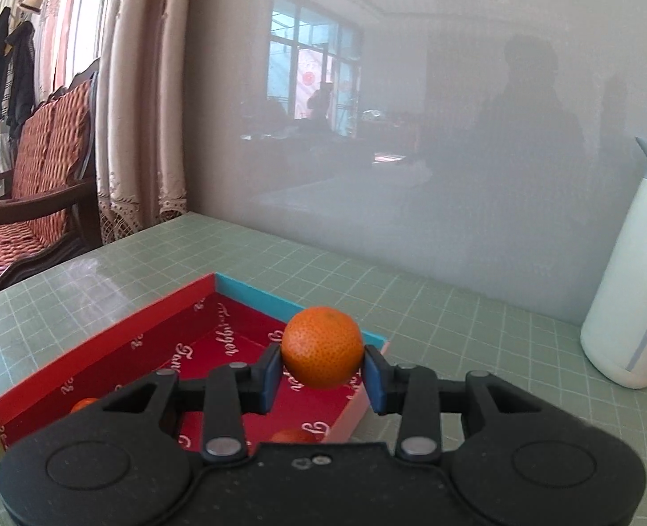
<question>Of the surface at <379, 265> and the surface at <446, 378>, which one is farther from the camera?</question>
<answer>the surface at <379, 265></answer>
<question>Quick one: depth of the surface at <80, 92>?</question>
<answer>0.638 metres</answer>
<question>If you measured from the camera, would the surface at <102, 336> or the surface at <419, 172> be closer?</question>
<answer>the surface at <102, 336></answer>
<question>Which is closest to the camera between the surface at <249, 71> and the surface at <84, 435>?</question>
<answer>the surface at <84, 435></answer>
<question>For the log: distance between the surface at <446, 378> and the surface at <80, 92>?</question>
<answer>1.037 metres</answer>
